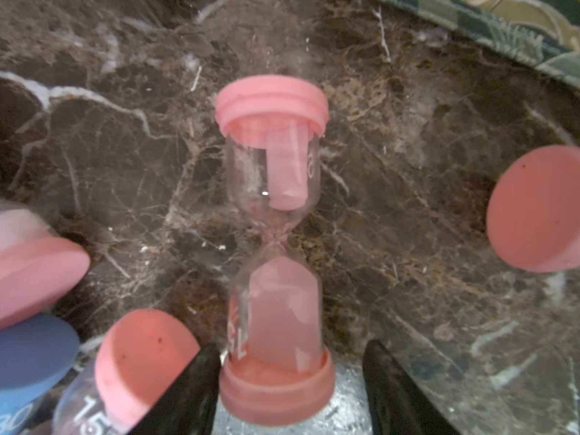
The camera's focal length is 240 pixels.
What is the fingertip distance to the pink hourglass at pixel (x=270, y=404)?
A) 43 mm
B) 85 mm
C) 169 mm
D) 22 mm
D)
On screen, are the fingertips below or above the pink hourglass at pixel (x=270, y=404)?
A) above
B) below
A)
